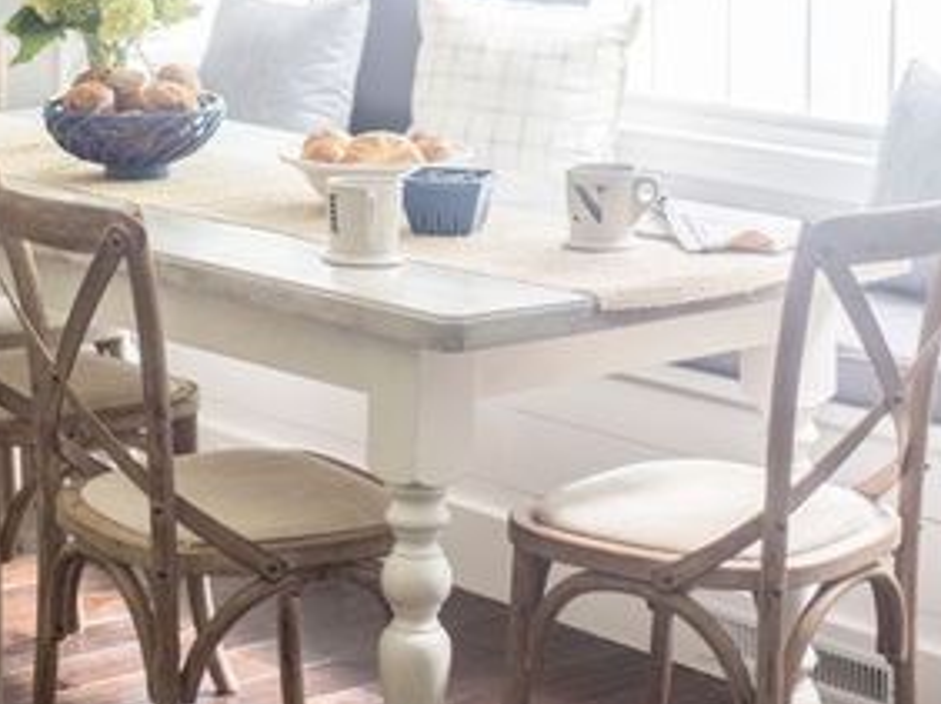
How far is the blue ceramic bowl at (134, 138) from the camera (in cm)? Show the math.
Endpoints: (44, 124), (225, 120)
Physical span ~ 28.8 cm
Apparent span = sqrt((225 - 44)**2 + (124 - 120)**2) = 181 px
Focal length ~ 2760 px
Depth = focal length * physical span / apparent span = 2760 * 28.8 / 181 = 439.2 cm
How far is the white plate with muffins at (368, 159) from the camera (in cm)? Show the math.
Endpoints: (297, 170), (437, 138)
Physical span ~ 21.1 cm
Apparent span = sqrt((437 - 297)**2 + (170 - 138)**2) = 144 px
Depth = focal length * physical span / apparent span = 2760 * 21.1 / 144 = 404.4 cm
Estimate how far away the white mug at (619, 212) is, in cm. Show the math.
Endpoints: (565, 199), (663, 199)
Physical span ~ 13.7 cm
Apparent span = 663 - 565 = 98 px
Depth = focal length * physical span / apparent span = 2760 * 13.7 / 98 = 385.8 cm
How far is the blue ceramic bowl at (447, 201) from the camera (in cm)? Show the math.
Endpoints: (403, 200), (490, 200)
Physical span ~ 12.6 cm
Apparent span = 490 - 403 = 87 px
Depth = focal length * physical span / apparent span = 2760 * 12.6 / 87 = 399.7 cm
